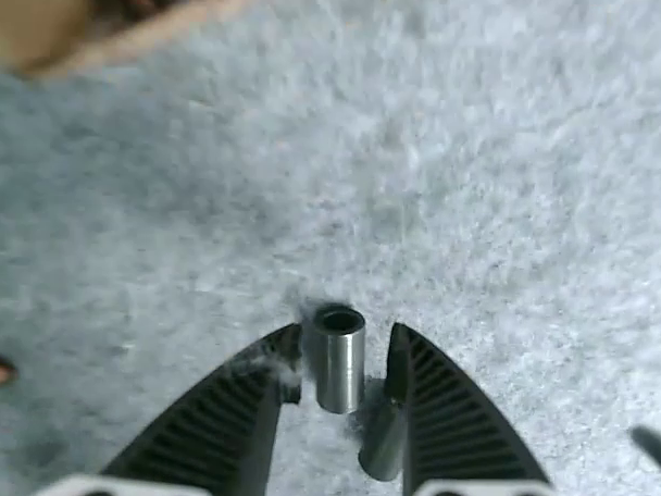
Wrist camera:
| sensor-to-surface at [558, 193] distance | 158 millimeters |
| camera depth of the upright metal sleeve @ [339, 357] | 169 millimeters |
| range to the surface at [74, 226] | 168 millimeters |
